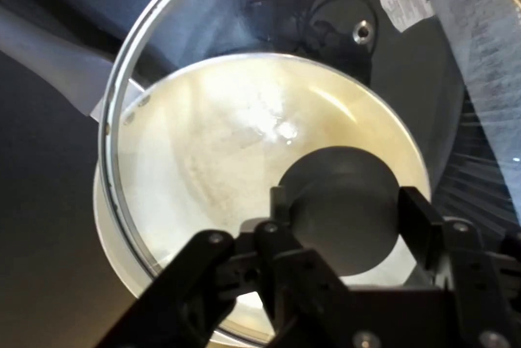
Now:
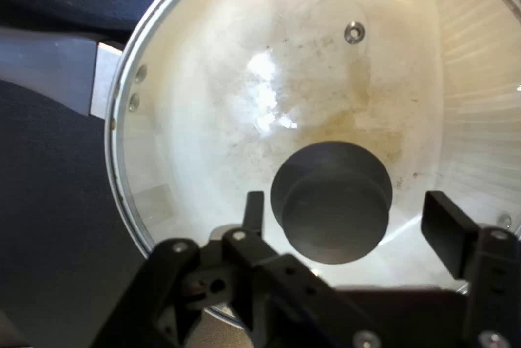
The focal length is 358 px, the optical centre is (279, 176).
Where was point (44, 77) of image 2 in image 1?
[65, 78]
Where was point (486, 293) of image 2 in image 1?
on the gripper
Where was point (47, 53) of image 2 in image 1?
[75, 61]
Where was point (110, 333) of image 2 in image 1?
on the gripper
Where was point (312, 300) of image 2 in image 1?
on the gripper
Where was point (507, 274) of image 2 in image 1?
on the gripper
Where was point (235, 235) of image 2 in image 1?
on the gripper
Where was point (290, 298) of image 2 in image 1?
on the gripper
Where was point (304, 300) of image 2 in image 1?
on the gripper
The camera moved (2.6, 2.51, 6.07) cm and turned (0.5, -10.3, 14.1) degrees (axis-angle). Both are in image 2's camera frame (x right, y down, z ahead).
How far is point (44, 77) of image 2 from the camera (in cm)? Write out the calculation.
Match in image 1: (65, 78)
Lens distortion: small
With the camera's turn undone = (65, 78) rotated by (-0.5, 10.3, -14.1) degrees = (130, 132)
Disparity in x = 130 - 44 = 86 px
Pixels from centre = 130 - 279 = -149 px
Depth = (focal length * move right - pixels from centre * move ahead) / disparity = (358 * 2.6 - (-149) * 6.07) / 86 = (930.8 - (-904.43)) / 86 = 1835.23 / 86 = 21.3 cm
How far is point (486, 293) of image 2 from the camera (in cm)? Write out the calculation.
Match in image 1: it moves with the camera, so can't triangulate
Depth by eye ~ 8.6 cm
